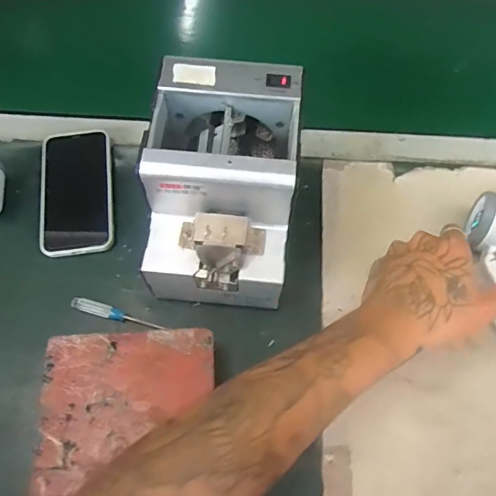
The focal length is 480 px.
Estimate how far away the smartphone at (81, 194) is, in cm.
51.0
